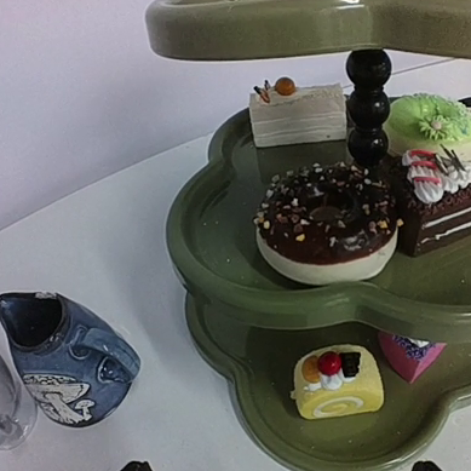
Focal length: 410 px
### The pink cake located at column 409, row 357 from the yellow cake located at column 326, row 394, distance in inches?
approx. 2.8 in

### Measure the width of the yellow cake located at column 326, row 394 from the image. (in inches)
approx. 2.2 in

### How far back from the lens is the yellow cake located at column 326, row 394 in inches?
approx. 9.8 in

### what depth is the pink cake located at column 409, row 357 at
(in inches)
approx. 11.0 in

